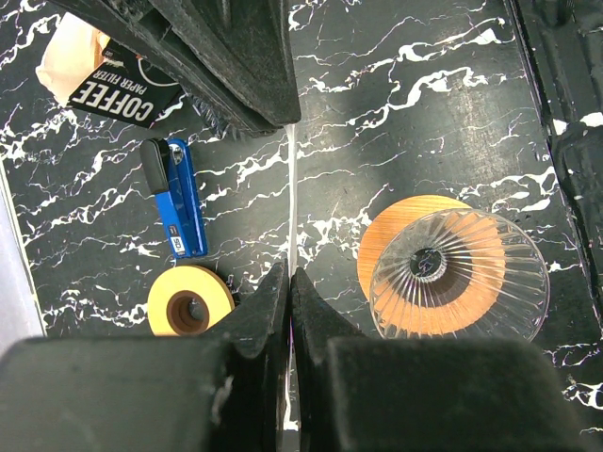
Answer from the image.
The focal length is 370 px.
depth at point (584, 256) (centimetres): 35.9
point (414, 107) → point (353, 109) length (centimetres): 6.4
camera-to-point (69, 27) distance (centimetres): 36.0
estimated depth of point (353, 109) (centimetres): 41.1
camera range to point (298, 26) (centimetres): 42.4
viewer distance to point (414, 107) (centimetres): 39.4
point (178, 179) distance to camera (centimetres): 45.1
